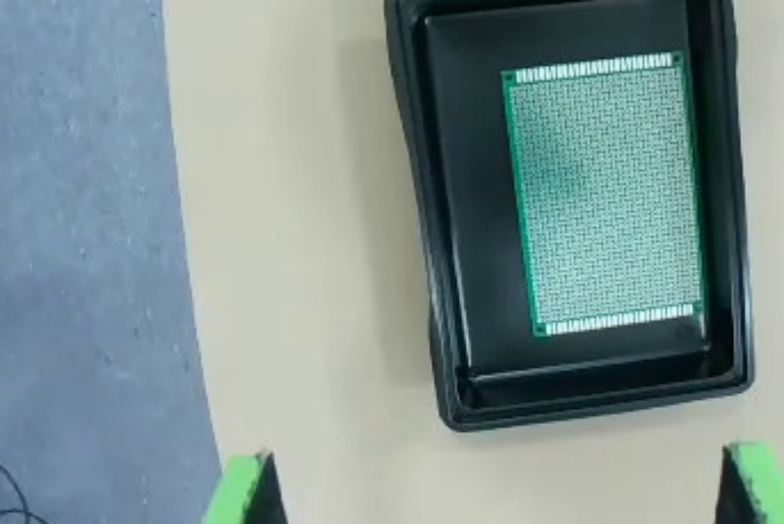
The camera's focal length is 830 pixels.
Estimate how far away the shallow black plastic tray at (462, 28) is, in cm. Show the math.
Actual size ≈ 13.3 cm
Edge pixels: (418, 207), (741, 168)
Size in the image = √((741 - 418)² + (207 - 168)²) = 325 px
Depth = focal length × actual size / size in the image = 830 × 13.3 / 325 = 34.0 cm
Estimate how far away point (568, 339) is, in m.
0.371
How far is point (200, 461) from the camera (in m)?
1.341
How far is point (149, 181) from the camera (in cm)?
125.0
